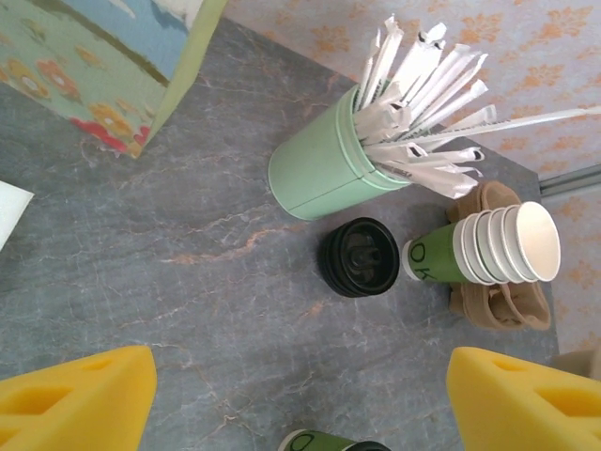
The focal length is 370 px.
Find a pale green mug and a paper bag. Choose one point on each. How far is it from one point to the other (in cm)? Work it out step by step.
Pale green mug: at (325, 173), depth: about 36.1 cm
Paper bag: at (94, 56), depth: about 25.6 cm
Offset in the image plane: about 18.3 cm
Depth offset = 36.1 - 25.6 = 10.5 cm
Straight-line distance = sqrt(offset in the image plane^2 + depth offset^2) = sqrt(18.3^2 + 10.5^2) = 21.1 cm
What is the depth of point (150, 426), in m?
0.328
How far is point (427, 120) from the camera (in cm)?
36.2
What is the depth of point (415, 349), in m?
0.510
